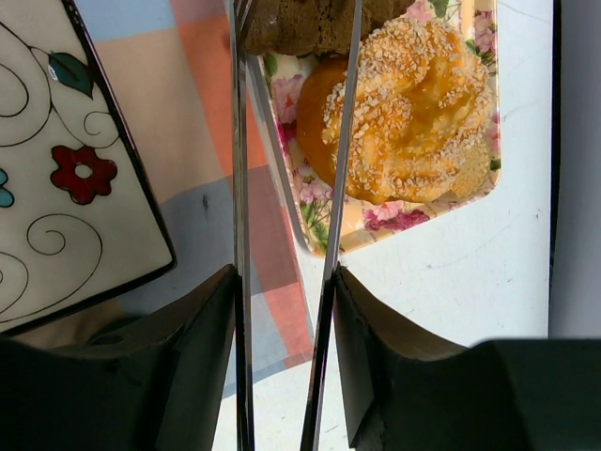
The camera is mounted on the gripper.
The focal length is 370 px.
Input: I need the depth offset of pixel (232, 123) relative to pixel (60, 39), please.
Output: ~5.8 cm
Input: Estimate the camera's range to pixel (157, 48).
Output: ~23.2 cm
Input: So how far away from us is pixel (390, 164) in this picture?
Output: ~23.8 cm
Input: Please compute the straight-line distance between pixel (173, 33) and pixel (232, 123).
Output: ~6.6 cm
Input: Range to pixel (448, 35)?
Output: ~22.0 cm
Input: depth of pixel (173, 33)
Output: ~23.3 cm
